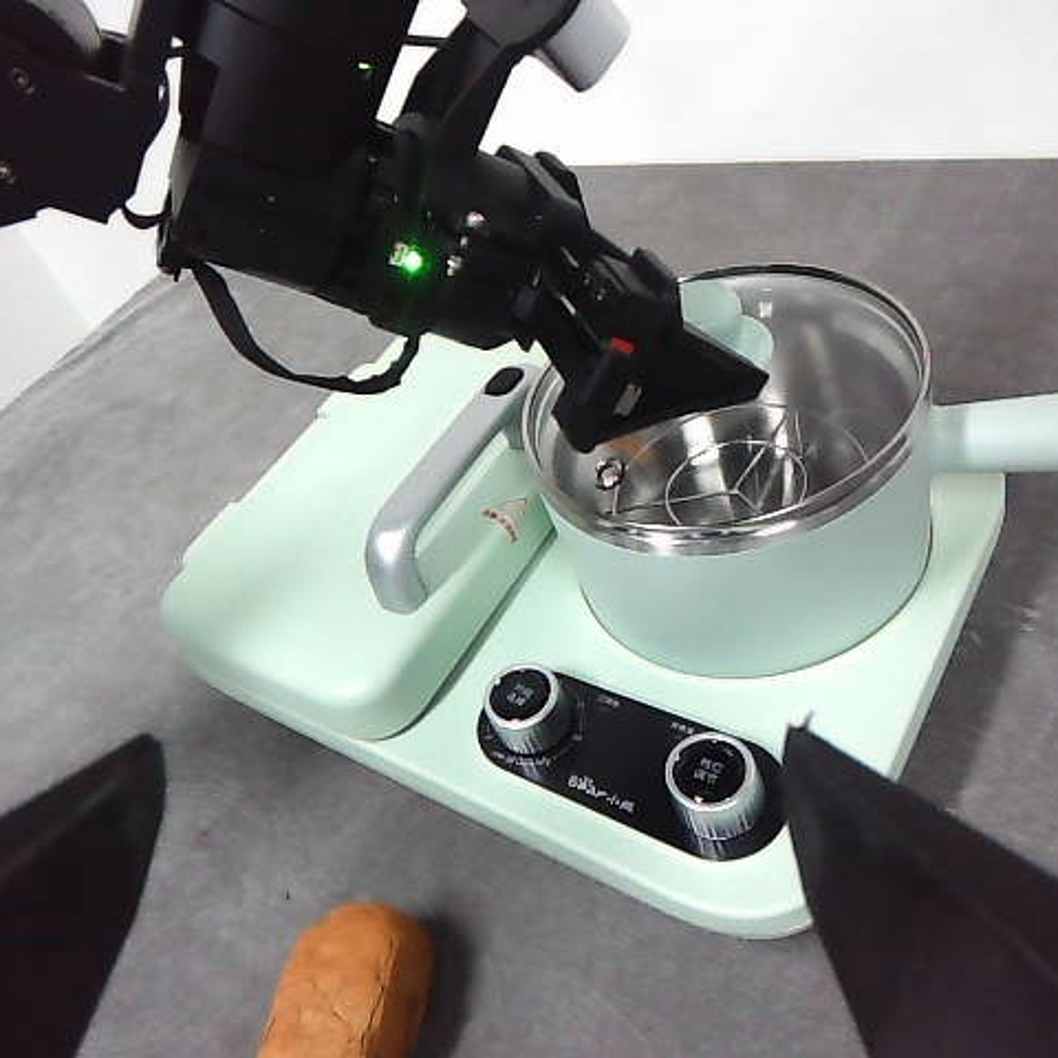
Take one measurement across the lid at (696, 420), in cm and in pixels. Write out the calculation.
True span ≈ 15.0 cm
Edges: (541, 472), (924, 344)
Span in the image = √((924 − 541)² + (472 − 344)²) = 404 px
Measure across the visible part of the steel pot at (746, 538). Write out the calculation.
True span ≈ 14.5 cm
Edges: (740, 267), (920, 573)
Span in the image = √((920 − 740)² + (573 − 267)²) = 355 px
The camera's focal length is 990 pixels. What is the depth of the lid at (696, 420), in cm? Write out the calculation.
Depth = focal length × true span ÷ span in the image = 990 × 15.0 ÷ 404 = 36.8 cm
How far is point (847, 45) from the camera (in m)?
0.676
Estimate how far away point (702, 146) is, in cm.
79.2
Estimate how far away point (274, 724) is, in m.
0.543
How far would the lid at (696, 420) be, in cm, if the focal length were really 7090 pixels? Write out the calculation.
Depth = focal length × true span ÷ span in the image = 7090 × 15.0 ÷ 404 = 263.2 cm
